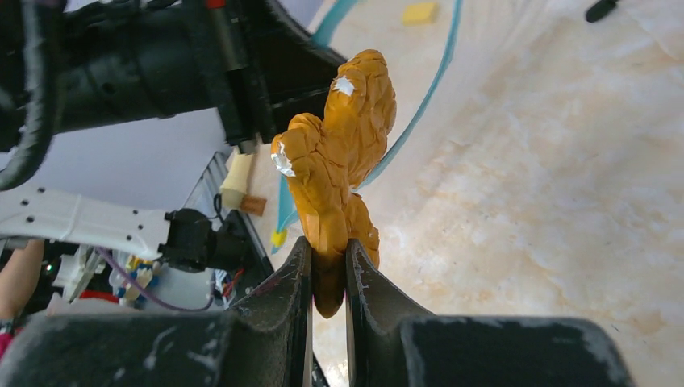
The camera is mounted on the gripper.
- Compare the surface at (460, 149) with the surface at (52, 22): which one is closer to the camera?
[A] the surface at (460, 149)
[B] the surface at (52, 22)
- B
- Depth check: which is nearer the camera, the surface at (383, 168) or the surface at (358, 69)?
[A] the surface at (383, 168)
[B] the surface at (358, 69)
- B
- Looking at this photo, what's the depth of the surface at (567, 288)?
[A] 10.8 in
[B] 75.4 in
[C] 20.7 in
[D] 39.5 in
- A
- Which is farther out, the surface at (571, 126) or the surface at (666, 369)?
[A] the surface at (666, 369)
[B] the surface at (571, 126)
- B
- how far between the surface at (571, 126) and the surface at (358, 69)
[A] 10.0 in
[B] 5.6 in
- A
